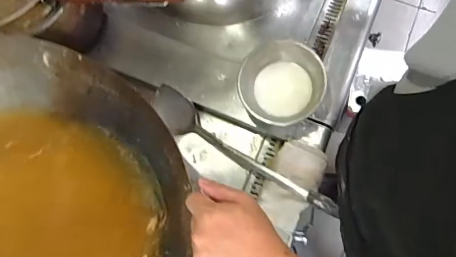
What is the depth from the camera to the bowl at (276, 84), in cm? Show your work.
Edge pixels: (237, 84), (327, 84)
Real size across the line of sight: about 18.0 cm
Size in pixels = 327 - 237 = 90 px
Focal length: about 360 px
Depth = focal length * real size / size in pixels = 360 * 18.0 / 90 = 72.0 cm
